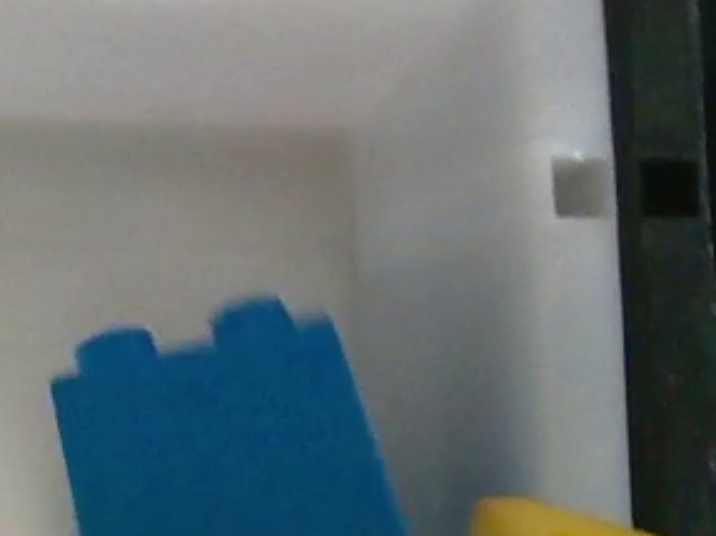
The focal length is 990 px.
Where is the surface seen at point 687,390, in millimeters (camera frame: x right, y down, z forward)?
(35, 13, 114)

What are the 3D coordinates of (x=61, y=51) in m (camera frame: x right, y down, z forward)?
(-0.041, -0.030, 0.130)

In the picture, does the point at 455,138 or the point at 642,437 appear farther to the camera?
the point at 455,138

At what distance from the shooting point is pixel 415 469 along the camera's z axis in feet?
0.504

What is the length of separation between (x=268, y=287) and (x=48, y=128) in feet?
0.161

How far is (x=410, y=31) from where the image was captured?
0.419ft

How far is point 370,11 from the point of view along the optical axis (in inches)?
4.75

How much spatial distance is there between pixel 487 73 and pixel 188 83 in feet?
0.156

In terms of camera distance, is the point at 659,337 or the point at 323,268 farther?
the point at 323,268

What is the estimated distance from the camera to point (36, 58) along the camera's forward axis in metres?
0.133

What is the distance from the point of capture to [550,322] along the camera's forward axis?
112 millimetres

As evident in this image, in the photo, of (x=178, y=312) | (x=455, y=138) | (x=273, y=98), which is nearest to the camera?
(x=455, y=138)

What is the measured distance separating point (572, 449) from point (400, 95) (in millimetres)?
63

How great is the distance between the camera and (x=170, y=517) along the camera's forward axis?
10.2 cm

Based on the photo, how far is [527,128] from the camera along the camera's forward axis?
11.5cm

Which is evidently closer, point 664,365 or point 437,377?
point 664,365

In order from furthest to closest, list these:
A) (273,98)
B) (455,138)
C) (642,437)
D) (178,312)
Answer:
(178,312)
(273,98)
(455,138)
(642,437)

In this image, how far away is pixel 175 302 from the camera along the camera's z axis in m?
0.176

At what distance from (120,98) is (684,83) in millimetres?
83

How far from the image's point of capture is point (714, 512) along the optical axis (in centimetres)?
11.4

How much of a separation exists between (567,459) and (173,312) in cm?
8.6

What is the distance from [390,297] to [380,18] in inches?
2.22

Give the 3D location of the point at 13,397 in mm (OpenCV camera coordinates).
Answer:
(-60, 23, 168)
